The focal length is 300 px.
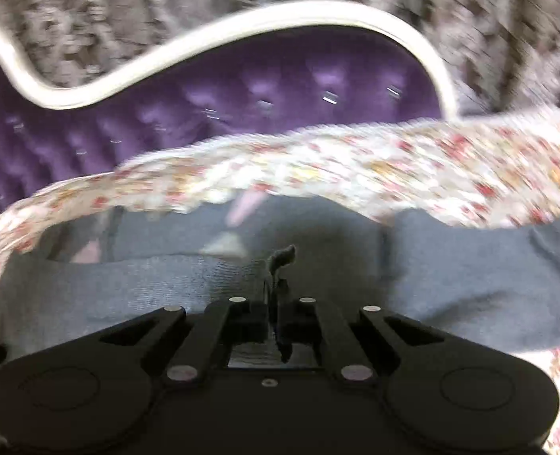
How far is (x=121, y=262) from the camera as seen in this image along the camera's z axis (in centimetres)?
25.1

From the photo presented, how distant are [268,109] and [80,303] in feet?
1.113

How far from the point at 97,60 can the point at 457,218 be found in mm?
606

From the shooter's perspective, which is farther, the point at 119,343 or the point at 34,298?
the point at 34,298

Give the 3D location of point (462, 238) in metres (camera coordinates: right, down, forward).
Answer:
(0.135, 0.009, 0.188)

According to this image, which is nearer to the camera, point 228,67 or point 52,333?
point 52,333

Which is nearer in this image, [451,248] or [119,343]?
[119,343]

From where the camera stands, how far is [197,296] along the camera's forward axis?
20.7 centimetres

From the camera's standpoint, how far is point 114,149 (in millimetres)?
451

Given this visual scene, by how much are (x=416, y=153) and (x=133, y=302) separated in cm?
32.8

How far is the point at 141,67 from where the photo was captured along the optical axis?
0.391m

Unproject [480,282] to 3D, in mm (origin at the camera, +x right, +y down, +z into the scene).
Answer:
(133, 38, 162)

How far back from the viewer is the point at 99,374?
0.162 feet

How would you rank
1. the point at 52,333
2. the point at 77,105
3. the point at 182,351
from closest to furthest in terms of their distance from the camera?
the point at 182,351
the point at 52,333
the point at 77,105

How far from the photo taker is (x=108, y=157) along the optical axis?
18.08 inches

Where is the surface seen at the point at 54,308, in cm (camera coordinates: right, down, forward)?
(-21.4, 8.0, 21.4)

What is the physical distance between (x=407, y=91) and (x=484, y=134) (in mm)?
131

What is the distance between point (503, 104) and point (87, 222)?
69.1cm

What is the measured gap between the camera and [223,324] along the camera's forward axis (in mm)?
81

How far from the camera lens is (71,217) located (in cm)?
34.1

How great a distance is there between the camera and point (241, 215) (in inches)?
10.66

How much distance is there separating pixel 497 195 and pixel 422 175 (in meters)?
0.086

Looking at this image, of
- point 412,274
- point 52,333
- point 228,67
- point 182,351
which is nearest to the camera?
point 182,351
